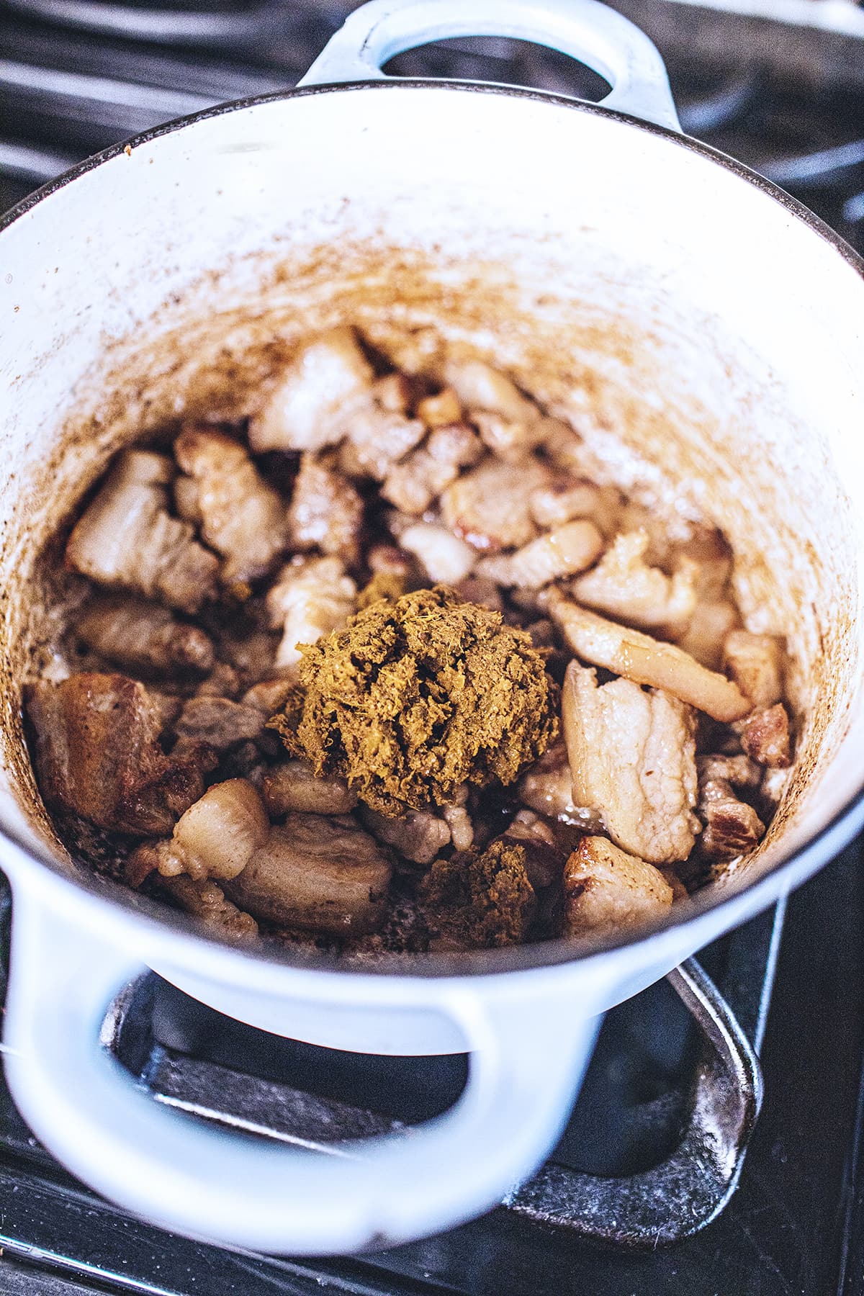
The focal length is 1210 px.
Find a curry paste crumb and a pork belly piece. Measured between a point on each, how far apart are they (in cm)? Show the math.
Curry paste crumb: pixel (420, 700), depth: about 25.5 cm
Pork belly piece: pixel (633, 762), depth: about 26.9 cm
Difference across the image: about 5.0 cm
Depth difference = 26.9 - 25.5 = 1.4 cm
Straight-line distance = sqrt(difference across the image^2 + depth difference^2) = sqrt(5.0^2 + 1.4^2) = 5.2 cm
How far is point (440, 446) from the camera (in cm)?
32.1
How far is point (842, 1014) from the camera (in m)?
0.277
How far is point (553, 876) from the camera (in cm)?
26.0
